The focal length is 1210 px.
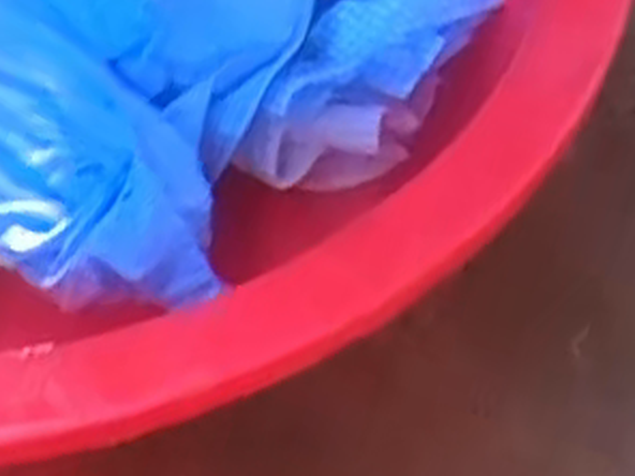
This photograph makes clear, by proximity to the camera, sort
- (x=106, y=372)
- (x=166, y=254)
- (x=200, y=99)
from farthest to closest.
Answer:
(x=200, y=99), (x=166, y=254), (x=106, y=372)

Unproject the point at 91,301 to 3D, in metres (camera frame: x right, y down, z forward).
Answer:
(-0.110, 0.031, 0.583)

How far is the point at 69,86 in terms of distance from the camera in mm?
610

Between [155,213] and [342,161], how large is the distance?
0.14m

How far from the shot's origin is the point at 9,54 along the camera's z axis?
62.8 cm

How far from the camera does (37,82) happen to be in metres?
0.61

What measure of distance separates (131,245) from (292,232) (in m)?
0.13

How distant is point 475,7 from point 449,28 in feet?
0.09

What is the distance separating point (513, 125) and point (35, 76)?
0.825 feet

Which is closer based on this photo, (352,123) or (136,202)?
(136,202)

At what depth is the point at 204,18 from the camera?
65.6 cm

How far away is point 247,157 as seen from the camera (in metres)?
0.67

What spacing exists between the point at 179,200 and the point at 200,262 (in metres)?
0.03

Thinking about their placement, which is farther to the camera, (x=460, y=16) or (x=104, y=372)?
(x=460, y=16)

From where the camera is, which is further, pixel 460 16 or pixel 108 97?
pixel 460 16

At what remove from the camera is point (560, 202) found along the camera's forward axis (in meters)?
0.76

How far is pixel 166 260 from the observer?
22.74 inches

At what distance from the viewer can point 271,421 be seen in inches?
24.87

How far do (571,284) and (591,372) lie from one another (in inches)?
2.29

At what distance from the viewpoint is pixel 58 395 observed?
0.48 m

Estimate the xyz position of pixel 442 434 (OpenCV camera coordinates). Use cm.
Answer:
(6.6, 10.4, 65.3)

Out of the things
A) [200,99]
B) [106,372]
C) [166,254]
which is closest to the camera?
[106,372]

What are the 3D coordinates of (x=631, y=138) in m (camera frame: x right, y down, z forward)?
(0.202, -0.065, 0.796)
